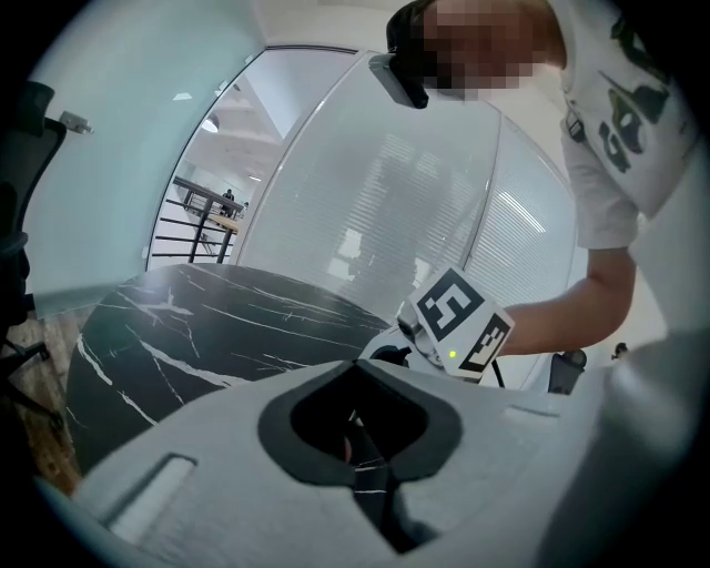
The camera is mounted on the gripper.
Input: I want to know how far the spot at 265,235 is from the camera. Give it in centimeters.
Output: The camera is 76 cm from the spot at 265,235.
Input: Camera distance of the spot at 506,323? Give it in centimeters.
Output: The spot at 506,323 sits about 11 cm away.
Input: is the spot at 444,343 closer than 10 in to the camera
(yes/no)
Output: Yes.
